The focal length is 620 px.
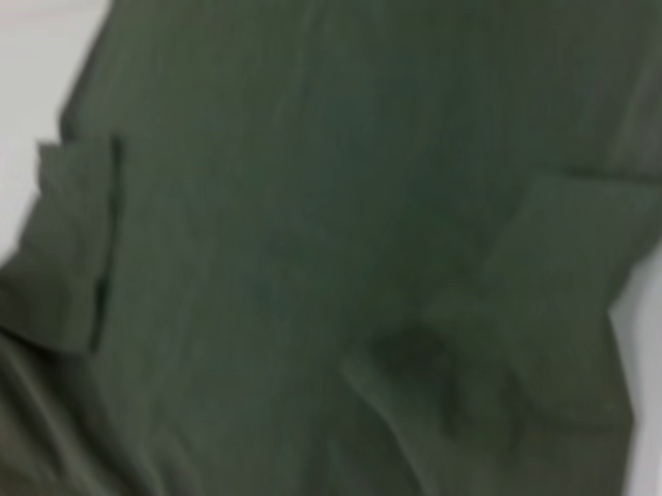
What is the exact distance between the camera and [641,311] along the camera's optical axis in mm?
267

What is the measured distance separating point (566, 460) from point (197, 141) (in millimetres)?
323

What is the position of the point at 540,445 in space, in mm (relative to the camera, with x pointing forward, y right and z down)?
(272, 88, 85)

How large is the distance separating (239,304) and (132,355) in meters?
0.093

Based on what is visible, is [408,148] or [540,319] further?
[408,148]

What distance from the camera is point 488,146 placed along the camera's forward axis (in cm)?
32.8

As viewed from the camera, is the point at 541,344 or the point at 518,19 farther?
the point at 518,19

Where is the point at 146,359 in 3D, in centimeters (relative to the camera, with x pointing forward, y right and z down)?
(41.8, -12.6, 7.3)

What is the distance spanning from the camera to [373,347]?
1.077 feet

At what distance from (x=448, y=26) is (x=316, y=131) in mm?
100

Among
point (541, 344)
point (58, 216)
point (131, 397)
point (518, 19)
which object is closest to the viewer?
point (541, 344)

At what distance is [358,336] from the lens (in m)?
0.336

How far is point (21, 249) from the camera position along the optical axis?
1.716ft

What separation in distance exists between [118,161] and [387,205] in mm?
256

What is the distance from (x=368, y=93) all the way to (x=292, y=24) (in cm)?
9.8

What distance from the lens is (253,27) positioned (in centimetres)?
46.1

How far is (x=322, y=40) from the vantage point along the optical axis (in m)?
0.419

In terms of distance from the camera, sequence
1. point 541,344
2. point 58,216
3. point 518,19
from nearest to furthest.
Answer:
1. point 541,344
2. point 518,19
3. point 58,216

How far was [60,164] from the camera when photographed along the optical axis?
543 mm

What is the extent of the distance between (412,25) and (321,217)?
5.06 inches

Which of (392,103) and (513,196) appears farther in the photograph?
(392,103)

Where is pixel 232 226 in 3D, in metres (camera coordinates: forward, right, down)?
(0.412, -0.069, -0.015)

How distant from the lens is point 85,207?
1.654 ft
